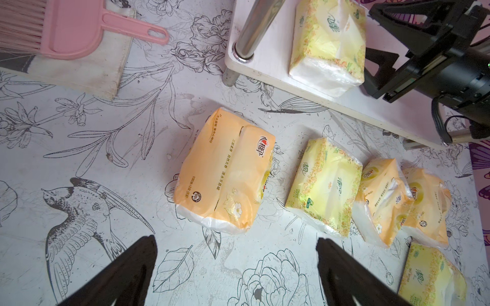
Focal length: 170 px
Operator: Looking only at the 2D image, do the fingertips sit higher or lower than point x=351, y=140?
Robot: lower
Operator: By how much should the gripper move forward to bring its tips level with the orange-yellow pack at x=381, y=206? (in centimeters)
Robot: 16.5 centimeters
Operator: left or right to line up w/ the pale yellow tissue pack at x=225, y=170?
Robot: left
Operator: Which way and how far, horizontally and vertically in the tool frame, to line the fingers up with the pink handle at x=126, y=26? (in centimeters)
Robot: 15.0 centimeters to the left, 12.4 centimeters up
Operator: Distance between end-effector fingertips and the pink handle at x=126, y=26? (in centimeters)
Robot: 29.1 centimeters
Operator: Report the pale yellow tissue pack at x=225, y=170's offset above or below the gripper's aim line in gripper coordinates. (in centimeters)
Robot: 2.6 centimeters down
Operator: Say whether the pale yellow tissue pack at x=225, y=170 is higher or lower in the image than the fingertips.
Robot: higher
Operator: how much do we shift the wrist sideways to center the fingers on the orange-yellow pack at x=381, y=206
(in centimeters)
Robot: 25.5 centimeters to the right
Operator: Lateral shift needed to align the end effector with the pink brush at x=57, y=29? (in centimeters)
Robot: 21.2 centimeters to the left
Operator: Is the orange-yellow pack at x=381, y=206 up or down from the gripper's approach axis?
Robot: down
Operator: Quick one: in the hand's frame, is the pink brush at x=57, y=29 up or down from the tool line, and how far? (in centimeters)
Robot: 11.6 centimeters up
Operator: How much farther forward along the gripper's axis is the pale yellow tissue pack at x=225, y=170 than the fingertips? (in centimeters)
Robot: 11.2 centimeters
